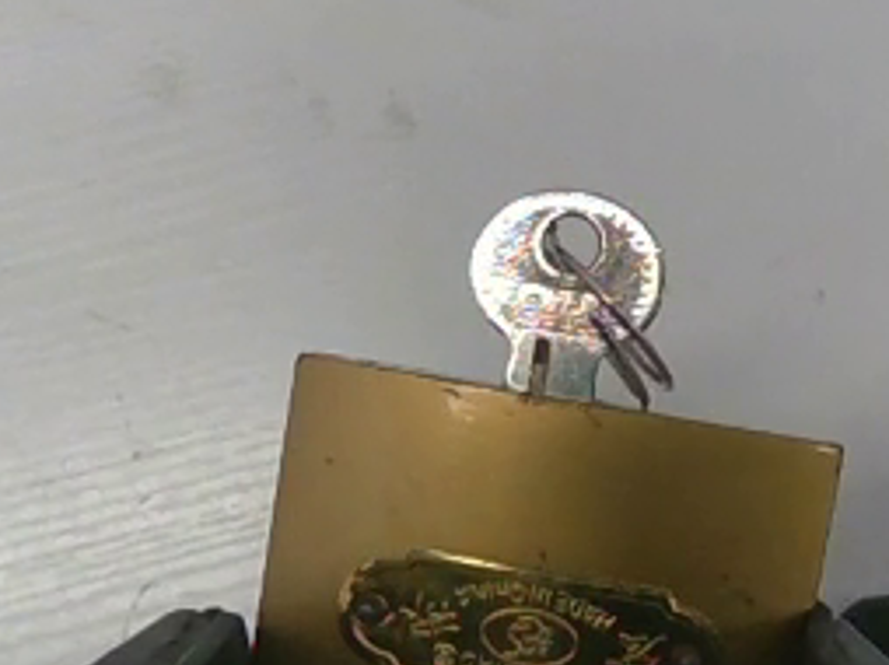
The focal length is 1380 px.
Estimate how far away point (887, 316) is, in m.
0.290
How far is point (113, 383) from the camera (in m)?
0.267
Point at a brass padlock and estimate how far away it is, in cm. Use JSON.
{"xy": [533, 603], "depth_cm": 13.4}
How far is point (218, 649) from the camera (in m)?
0.134
